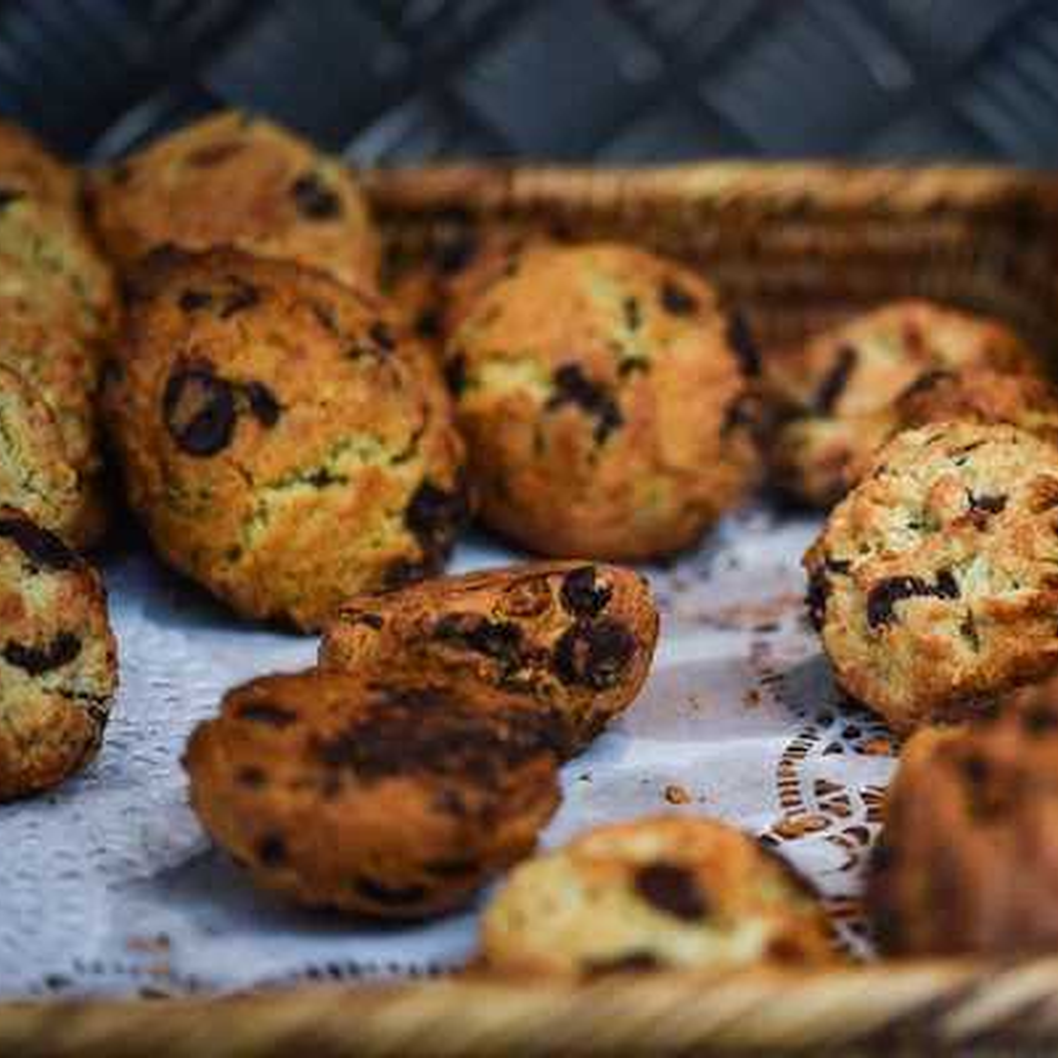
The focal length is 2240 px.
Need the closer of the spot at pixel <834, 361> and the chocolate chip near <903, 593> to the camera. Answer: the chocolate chip near <903, 593>
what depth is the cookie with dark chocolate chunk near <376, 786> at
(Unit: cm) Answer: approximately 40.8 cm
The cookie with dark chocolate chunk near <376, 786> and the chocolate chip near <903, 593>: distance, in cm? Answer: approximately 13.2 cm
